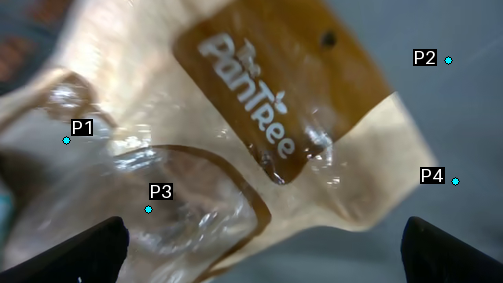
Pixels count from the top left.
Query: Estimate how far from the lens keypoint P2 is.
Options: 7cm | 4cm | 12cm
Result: 12cm
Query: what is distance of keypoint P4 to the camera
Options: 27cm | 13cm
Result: 13cm
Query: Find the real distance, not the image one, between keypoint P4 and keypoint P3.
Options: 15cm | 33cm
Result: 15cm
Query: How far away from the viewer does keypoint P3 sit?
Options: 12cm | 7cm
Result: 12cm
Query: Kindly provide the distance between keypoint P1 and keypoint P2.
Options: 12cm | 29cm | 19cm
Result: 19cm
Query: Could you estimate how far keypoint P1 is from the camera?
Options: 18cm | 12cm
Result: 12cm
